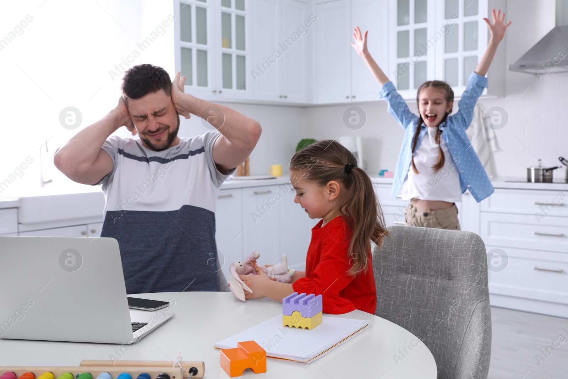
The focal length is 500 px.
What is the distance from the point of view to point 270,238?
3.87 meters

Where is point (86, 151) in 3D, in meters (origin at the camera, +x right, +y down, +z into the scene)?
(-0.63, -0.12, 1.60)

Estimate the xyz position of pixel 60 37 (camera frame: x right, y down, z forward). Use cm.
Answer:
(-146, -99, 326)

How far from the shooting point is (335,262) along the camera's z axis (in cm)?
120

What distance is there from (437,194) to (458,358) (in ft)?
5.02

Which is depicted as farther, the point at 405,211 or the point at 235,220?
the point at 235,220

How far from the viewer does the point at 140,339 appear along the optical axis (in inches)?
39.4

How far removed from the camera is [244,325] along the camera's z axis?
108 centimetres

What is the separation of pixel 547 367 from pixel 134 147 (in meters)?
2.14

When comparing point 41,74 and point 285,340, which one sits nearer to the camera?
point 285,340

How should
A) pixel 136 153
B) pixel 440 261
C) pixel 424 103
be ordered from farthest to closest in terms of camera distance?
1. pixel 424 103
2. pixel 136 153
3. pixel 440 261

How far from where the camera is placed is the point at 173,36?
3363mm

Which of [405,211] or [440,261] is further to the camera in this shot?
[405,211]

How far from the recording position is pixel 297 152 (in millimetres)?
1431

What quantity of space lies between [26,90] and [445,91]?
8.28 ft

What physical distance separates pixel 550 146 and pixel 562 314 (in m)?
1.18

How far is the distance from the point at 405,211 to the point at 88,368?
88.2 inches

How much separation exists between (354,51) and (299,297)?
3.46 metres

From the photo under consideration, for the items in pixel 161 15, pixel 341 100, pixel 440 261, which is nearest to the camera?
pixel 440 261

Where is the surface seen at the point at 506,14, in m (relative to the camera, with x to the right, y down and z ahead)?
(1.66, -1.31, 3.72)

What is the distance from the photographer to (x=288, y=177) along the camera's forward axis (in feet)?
13.4

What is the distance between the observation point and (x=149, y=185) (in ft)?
5.45

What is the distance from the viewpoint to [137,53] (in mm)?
3568
